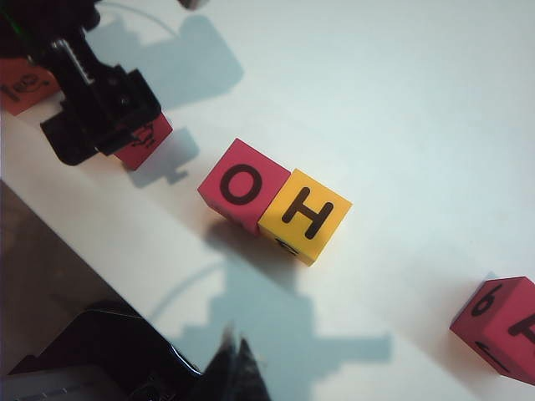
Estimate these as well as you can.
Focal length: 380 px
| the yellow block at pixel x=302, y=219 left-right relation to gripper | Right |
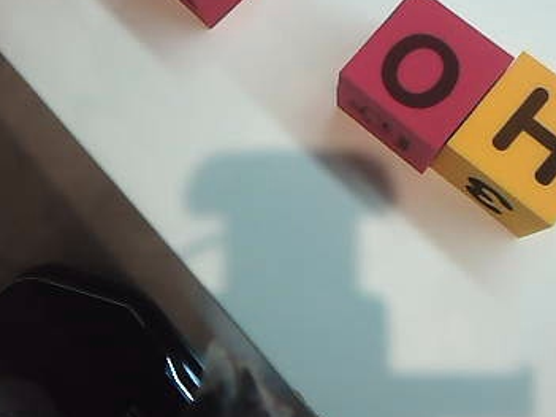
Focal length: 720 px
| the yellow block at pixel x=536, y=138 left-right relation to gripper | Right |
